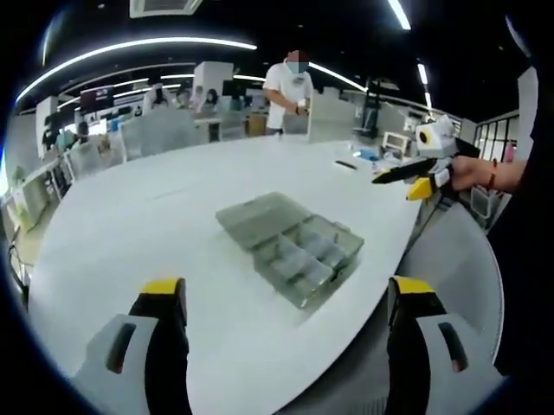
Looking at this photo, what's the depth of pixel (352, 182)?
A: 270.9 centimetres
B: 33.1 centimetres
C: 134.3 centimetres
D: 66.6 centimetres
-> D
Pick the farther one: pixel (159, 113) or pixel (271, 325).
A: pixel (271, 325)
B: pixel (159, 113)
-> B
Pixel (410, 213) and pixel (263, 68): which one is nearer to the camera?
A: pixel (410, 213)
B: pixel (263, 68)
-> A
I want to know how far pixel (412, 112) is from the camera.
A: 385.7 centimetres
B: 773.2 centimetres
C: 192.4 centimetres
-> A
